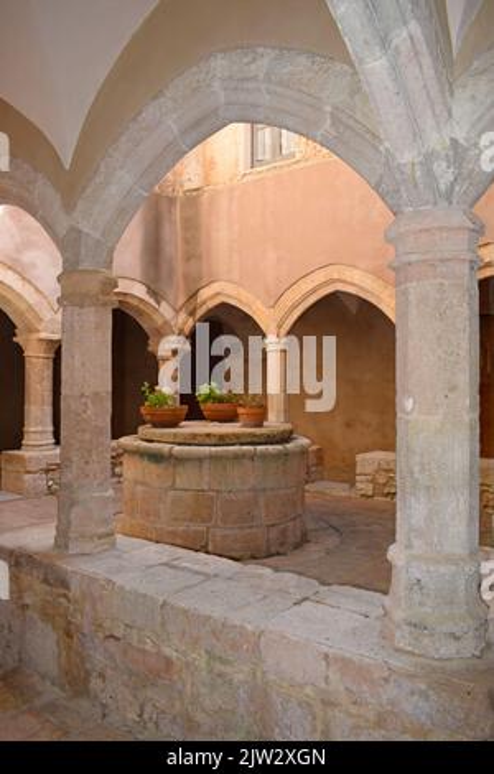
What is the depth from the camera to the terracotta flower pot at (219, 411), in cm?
654.7
